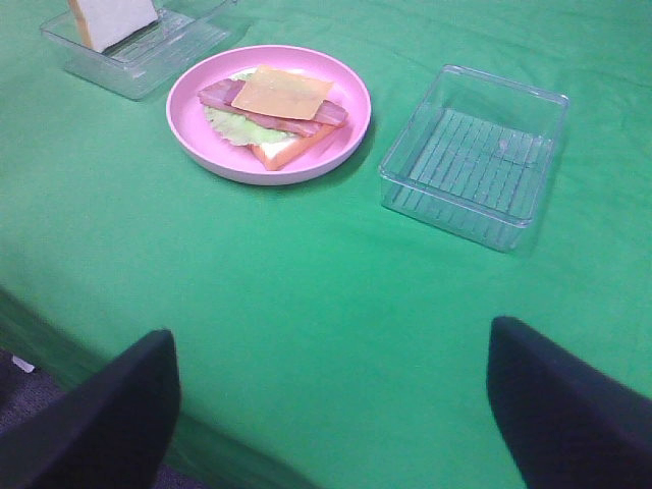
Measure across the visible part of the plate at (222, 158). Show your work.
Physical size ≈ 20.0 cm
Edge pixels: (167, 115), (370, 115)
Size in the image = 370 - 167 = 203 px
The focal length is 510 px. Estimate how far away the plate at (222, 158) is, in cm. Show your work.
Depth = focal length · physical size / size in the image = 510 · 20.0 / 203 = 50.2 cm
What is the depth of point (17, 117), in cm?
52.5
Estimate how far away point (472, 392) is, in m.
0.360
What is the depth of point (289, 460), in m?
0.329
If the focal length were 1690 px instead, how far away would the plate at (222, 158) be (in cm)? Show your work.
Depth = focal length · physical size / size in the image = 1690 · 20.0 / 203 = 166.5 cm
